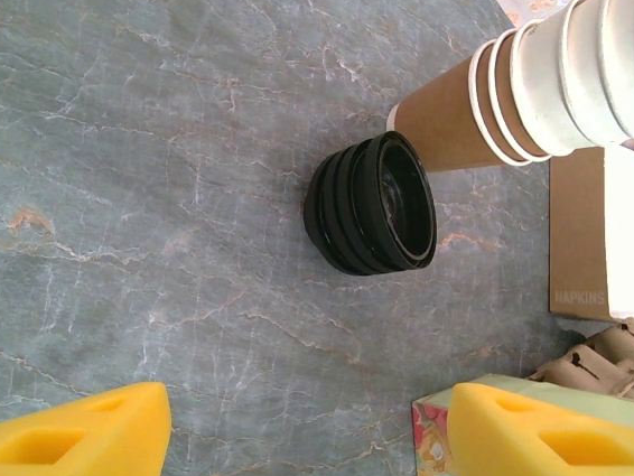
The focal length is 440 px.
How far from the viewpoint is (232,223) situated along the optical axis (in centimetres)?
27.6

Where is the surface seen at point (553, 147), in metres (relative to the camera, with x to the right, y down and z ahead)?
(0.144, -0.055, 0.271)

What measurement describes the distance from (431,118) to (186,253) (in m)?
0.19

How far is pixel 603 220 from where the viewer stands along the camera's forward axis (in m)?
0.45

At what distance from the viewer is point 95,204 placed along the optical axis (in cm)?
23.1

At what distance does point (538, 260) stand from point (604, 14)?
12.17 inches

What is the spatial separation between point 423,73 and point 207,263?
265 millimetres

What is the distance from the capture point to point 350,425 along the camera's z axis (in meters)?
0.32

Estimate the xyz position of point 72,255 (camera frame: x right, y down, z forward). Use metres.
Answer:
(-0.127, 0.009, 0.223)

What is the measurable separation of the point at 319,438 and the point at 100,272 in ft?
0.60

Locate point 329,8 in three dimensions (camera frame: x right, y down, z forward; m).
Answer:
(0.010, -0.176, 0.337)

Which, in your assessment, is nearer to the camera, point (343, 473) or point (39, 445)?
point (39, 445)

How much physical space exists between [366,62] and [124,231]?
9.16 inches

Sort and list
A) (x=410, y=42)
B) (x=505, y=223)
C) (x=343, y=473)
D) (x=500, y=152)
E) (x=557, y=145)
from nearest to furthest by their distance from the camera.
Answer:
1. (x=557, y=145)
2. (x=500, y=152)
3. (x=343, y=473)
4. (x=410, y=42)
5. (x=505, y=223)

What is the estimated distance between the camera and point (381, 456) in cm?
33.3

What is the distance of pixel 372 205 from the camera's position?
25.1cm

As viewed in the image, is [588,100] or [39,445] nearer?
[39,445]

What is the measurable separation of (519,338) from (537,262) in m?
0.09

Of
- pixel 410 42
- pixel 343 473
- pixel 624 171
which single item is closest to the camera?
pixel 343 473

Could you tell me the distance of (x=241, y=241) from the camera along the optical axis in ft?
0.92

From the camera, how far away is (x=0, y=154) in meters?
0.21

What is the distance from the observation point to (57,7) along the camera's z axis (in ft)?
0.75

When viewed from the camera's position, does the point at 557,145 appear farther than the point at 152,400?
Yes
